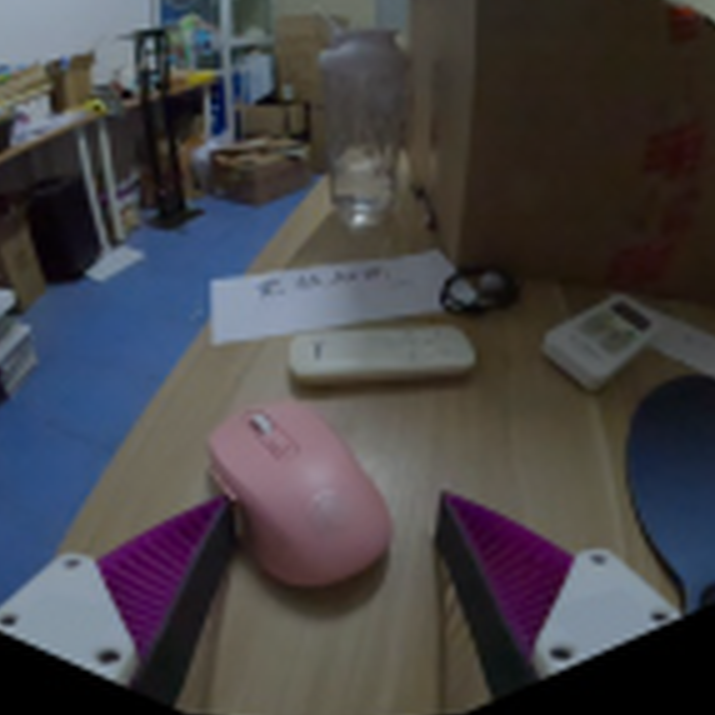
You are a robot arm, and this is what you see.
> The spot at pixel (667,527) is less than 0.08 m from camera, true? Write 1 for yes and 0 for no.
0
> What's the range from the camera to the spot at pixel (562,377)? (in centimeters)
Maybe 28.7 cm.
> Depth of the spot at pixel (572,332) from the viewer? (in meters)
It's 0.299 m away.
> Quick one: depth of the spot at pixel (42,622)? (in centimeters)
It's about 6.3 cm away.
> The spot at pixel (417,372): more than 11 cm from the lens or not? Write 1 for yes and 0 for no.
1
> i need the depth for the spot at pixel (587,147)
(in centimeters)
Somewhere near 29.5 cm.
